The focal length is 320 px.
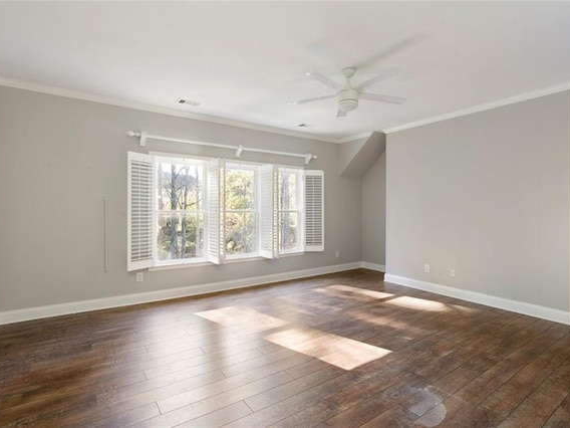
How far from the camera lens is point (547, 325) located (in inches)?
144

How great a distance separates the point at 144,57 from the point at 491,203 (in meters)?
4.52

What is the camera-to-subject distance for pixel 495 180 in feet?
14.1

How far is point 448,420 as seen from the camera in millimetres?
1973

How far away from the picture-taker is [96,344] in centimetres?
302

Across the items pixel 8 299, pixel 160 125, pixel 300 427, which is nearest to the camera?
pixel 300 427

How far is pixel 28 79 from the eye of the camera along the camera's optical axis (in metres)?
3.47

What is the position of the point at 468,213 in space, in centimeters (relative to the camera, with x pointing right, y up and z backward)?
(260, 1, -458)

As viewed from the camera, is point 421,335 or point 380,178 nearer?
point 421,335

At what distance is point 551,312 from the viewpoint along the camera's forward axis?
3.80 meters

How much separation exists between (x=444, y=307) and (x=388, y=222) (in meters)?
1.83

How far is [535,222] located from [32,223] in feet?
19.6

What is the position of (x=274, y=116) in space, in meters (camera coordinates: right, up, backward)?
(-0.17, 1.50, -4.89)

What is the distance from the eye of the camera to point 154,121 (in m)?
4.48

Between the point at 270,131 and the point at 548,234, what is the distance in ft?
13.8

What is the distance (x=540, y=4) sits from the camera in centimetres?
224

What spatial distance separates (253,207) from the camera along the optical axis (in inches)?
222

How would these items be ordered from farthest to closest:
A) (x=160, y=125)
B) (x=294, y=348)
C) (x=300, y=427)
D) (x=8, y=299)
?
(x=160, y=125)
(x=8, y=299)
(x=294, y=348)
(x=300, y=427)

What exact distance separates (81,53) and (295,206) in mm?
4152

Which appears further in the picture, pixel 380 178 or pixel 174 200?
pixel 380 178

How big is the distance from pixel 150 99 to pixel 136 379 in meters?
3.33

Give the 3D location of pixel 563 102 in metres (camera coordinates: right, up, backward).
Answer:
(3.18, 1.27, -3.72)

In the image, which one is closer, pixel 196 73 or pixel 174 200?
pixel 196 73
